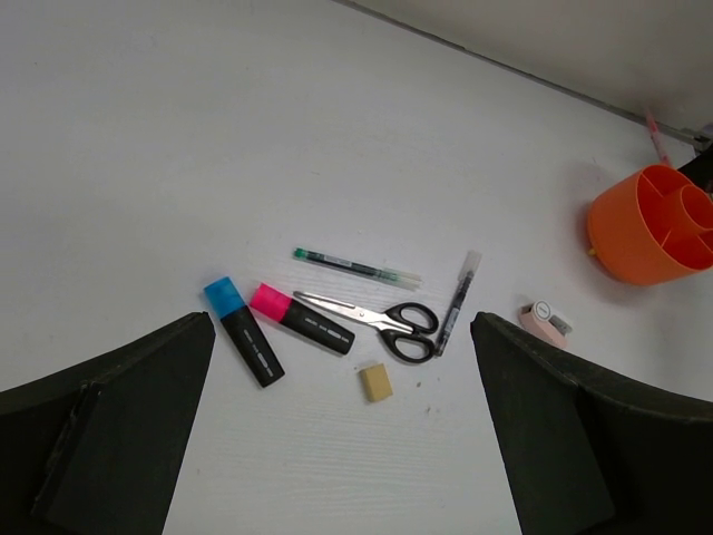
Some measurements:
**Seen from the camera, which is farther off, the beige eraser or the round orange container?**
The round orange container is deeper.

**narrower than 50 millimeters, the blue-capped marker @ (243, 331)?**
Yes.

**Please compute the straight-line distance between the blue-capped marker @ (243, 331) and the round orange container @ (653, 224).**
Roughly 512 millimeters in a straight line.

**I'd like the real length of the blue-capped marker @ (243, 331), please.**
I make the blue-capped marker @ (243, 331) about 103 millimeters.

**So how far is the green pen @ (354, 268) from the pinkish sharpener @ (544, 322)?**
My estimate is 231 millimeters.

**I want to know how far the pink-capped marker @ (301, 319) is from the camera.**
About 407 millimeters from the camera.

